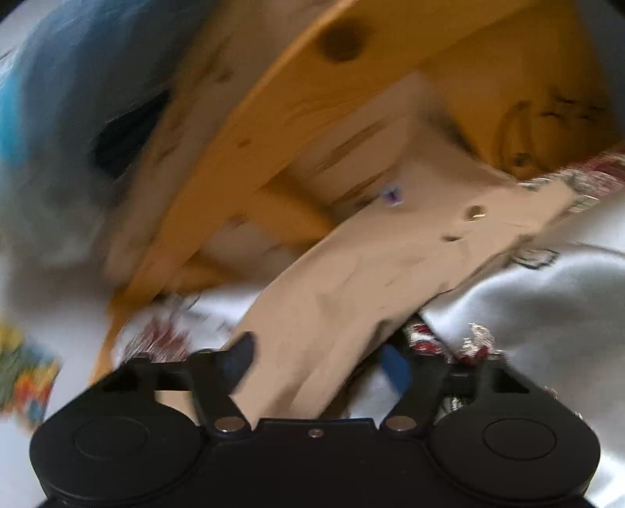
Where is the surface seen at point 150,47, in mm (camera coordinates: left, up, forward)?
(105, 140, 122)

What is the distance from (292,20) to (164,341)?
43.5 centimetres

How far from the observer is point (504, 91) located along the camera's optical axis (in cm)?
12.6

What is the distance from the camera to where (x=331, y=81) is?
0.148 m

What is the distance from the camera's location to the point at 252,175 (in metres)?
0.223

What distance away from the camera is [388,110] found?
0.594ft

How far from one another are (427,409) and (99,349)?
734 millimetres

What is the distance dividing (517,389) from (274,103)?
0.193 meters

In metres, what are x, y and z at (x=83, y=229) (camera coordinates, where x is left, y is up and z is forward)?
(0.282, 0.049, 0.268)

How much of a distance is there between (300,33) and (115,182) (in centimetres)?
20.3

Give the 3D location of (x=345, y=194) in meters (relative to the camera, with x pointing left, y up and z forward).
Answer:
(-0.026, 0.069, 0.260)

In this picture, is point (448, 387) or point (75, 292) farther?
point (75, 292)

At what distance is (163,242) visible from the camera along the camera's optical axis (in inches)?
12.53

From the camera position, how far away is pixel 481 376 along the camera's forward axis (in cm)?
7.2

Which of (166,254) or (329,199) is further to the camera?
(166,254)

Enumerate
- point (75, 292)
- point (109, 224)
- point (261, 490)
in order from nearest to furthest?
1. point (261, 490)
2. point (109, 224)
3. point (75, 292)

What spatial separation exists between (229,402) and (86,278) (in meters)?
0.729

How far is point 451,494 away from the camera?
0.034m

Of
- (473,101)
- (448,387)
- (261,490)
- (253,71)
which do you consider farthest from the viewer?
(253,71)

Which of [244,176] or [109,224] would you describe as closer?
[244,176]

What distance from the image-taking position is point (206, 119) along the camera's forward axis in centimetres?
20.8

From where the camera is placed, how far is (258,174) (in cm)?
22.1

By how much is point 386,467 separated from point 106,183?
0.953 feet
